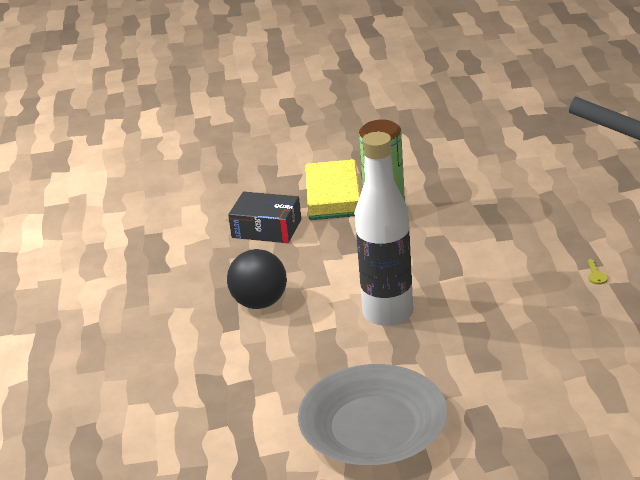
How far is the surface at <408, 133> from me, looking through this camera? (in meters) -> 1.79
How much distance separates the camera from the key located at <596, 275>? (in meters) -> 1.45
What's the length of the vector from the box located at <265, 217> to the plate located at <372, 414>? (in meters) -> 0.37
Check if the box located at <265, 217> is closer to camera than the bottle located at <383, 238>. Yes or no? -> no
What's the 3D distance the key located at <596, 275> to the bottle located at <383, 238>? (in meters) -> 0.29
